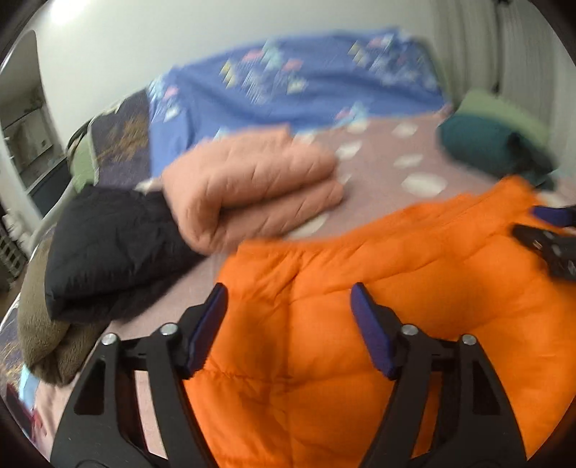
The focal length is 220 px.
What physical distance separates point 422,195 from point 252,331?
30.0cm

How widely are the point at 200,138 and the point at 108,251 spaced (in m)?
0.778

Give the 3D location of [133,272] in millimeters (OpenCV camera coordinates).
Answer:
(-181, 55, 211)

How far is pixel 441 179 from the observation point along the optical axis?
319mm

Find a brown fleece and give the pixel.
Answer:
(43, 334)

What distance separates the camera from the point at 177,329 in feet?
0.235

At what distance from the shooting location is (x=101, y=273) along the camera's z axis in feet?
0.598

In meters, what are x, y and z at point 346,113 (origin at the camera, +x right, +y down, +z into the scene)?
(0.262, -0.486, 0.832)

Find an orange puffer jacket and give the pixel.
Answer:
(330,336)

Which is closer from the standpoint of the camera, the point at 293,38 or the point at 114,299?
the point at 114,299

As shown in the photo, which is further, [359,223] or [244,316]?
[359,223]

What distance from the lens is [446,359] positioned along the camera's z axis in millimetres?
54

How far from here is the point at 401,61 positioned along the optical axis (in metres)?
0.742

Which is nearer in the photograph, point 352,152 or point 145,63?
point 352,152

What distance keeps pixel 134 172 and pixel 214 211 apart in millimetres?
955

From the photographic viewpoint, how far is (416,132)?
21.09 inches

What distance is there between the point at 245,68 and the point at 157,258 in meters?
0.913

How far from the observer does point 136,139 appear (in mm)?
827

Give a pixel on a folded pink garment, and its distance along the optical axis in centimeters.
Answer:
(252, 187), 23.8 centimeters

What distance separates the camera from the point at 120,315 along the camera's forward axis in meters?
0.206
